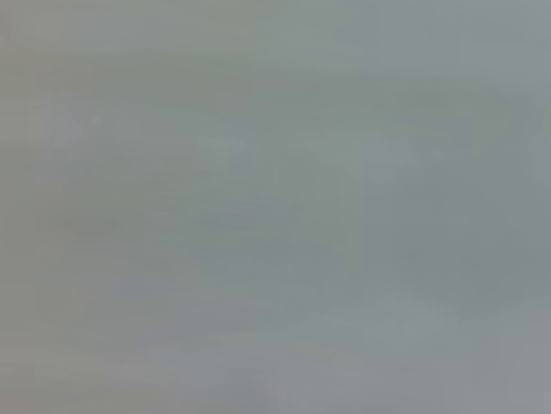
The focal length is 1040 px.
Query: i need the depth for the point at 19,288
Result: About 49.8 cm
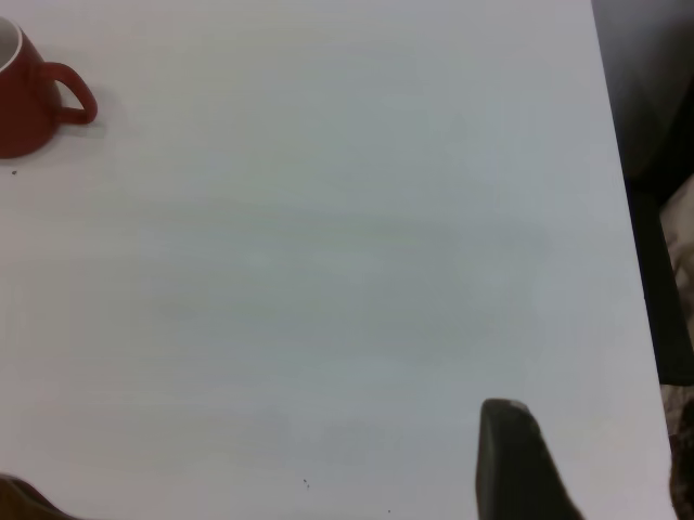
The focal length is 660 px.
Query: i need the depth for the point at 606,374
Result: About 49.3 cm
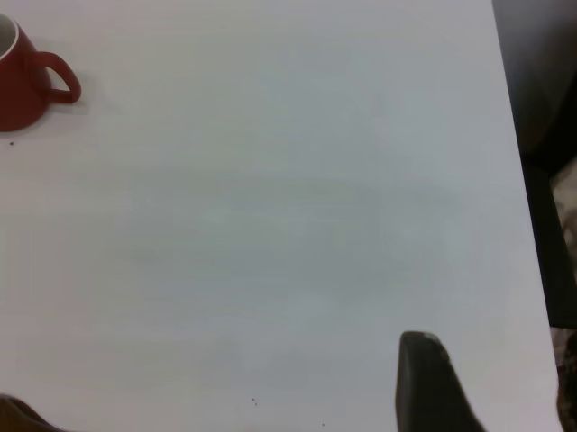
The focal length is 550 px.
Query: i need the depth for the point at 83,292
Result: About 48.4 cm
